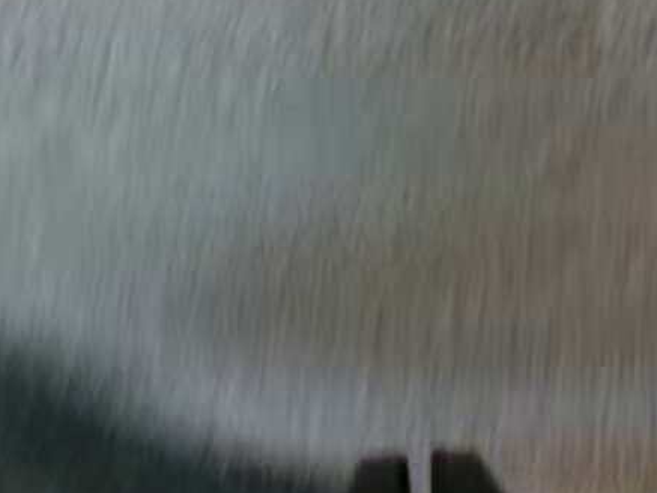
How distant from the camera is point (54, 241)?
0.24 metres

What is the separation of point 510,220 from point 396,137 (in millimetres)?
35

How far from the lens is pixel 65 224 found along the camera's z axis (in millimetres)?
240

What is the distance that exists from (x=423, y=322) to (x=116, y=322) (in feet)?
0.26

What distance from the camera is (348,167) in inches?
9.11

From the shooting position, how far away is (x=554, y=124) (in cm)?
22.6

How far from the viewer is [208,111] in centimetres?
23.7

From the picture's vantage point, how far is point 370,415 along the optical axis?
0.23 meters

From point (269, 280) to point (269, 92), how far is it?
0.05 metres

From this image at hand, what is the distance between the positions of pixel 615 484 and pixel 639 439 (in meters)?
0.01

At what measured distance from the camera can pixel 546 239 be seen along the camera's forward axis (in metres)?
0.22

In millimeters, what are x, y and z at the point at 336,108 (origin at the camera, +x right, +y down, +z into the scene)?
(2, -35, 233)

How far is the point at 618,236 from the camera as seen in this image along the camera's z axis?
0.728 ft

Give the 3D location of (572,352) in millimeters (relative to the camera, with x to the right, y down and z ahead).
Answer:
(59, 26, 221)

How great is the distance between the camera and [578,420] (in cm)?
21.9

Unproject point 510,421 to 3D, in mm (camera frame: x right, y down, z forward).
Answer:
(44, 43, 221)

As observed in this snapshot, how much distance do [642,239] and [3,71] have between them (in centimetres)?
16.9

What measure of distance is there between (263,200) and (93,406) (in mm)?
67
